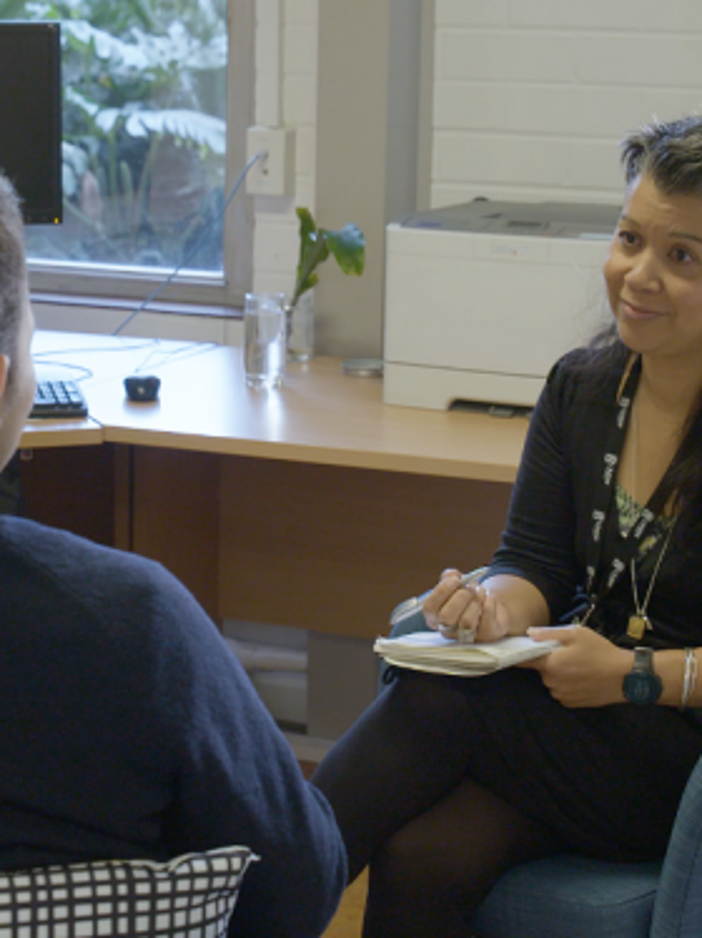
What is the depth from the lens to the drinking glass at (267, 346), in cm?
301.6
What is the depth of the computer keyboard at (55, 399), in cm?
275.0
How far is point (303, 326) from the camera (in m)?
3.246
